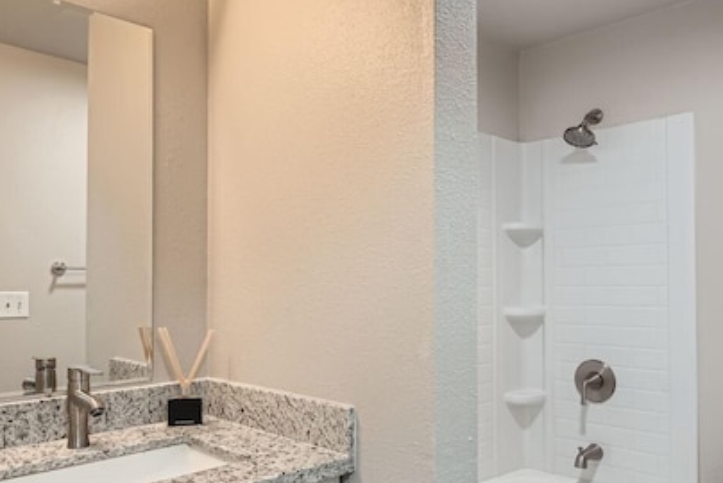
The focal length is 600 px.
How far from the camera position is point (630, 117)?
2.70 meters

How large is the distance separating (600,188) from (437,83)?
1.84 meters

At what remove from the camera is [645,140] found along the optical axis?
2.63 meters

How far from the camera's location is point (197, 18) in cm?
176

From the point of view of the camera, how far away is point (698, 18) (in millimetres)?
2530

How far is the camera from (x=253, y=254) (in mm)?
1567

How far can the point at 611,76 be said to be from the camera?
9.10ft

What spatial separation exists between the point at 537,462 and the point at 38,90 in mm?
2564

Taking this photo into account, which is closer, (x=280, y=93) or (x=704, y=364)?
(x=280, y=93)

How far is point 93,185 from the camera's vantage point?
1.56 metres

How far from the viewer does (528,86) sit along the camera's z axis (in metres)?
3.04

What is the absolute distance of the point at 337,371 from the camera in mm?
1319

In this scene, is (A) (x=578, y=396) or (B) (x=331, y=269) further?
(A) (x=578, y=396)

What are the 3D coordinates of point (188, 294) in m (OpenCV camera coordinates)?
(-0.49, 0.15, 1.68)

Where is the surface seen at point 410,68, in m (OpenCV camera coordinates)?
(0.10, -0.34, 1.21)

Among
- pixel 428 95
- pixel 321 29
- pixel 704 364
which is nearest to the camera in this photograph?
pixel 428 95

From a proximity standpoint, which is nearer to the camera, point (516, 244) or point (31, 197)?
point (31, 197)

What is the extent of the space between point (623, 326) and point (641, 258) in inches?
12.2

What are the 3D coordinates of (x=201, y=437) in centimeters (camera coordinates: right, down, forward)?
(-39, 48, 142)

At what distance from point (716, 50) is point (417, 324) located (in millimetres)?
2071

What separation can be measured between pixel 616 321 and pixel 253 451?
1.94 m

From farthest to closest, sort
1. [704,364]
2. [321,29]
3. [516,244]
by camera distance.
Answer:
1. [516,244]
2. [704,364]
3. [321,29]

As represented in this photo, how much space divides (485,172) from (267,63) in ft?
4.84
